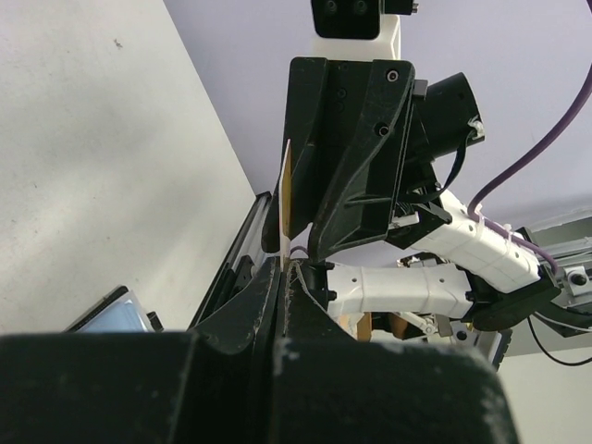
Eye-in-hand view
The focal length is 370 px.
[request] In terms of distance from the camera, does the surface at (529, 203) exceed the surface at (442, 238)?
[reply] yes
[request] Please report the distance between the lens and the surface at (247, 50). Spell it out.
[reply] six hundred twenty-eight millimetres
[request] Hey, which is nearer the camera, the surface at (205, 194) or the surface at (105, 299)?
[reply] the surface at (105, 299)
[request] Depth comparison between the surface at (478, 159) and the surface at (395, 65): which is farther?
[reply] the surface at (478, 159)
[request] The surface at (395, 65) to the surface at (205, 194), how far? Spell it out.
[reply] four hundred twelve millimetres
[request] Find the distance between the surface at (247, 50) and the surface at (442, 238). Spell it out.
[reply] four hundred seventy millimetres
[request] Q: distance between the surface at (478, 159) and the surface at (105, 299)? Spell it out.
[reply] six hundred eighty-seven millimetres
